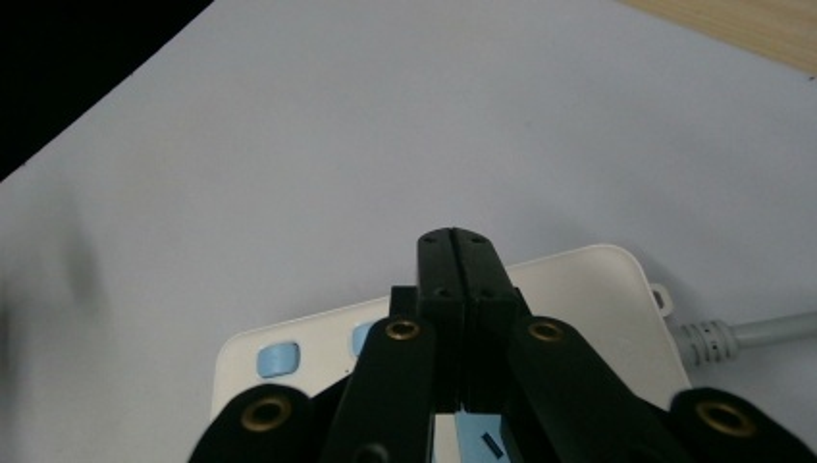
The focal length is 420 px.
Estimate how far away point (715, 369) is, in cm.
13.6
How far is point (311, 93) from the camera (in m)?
0.275
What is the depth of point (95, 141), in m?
0.362
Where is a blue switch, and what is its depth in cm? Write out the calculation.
Position in the image: (276, 357)
Edges: (278, 344), (278, 375)
Size in the image = 375 - 344 = 31 px
True size ≈ 1.2 cm
Distance = focal length · true size / size in the image = 420 · 1.2 / 31 = 16.3 cm
